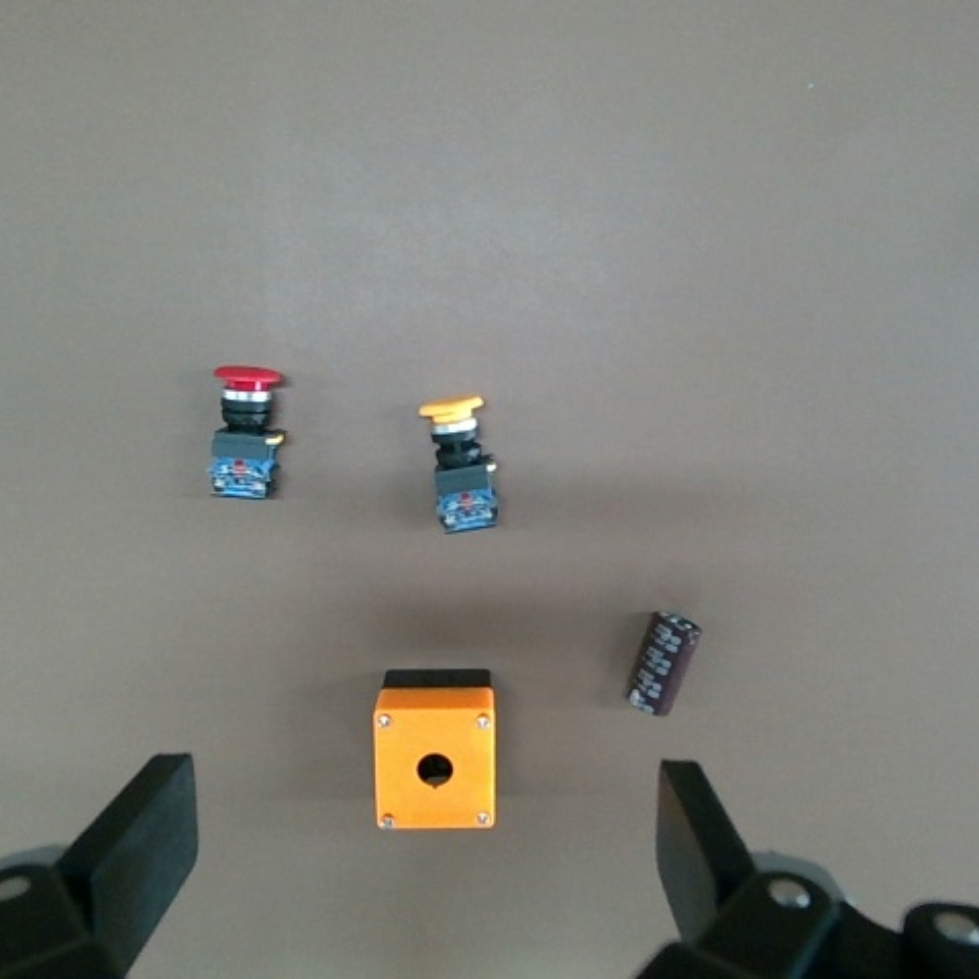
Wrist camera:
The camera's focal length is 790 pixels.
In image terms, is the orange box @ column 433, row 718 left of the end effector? yep
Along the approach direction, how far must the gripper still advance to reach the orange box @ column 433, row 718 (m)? 0.292 metres
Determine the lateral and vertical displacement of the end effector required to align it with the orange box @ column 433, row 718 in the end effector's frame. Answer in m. left 0.018 metres, then down 0.109 metres
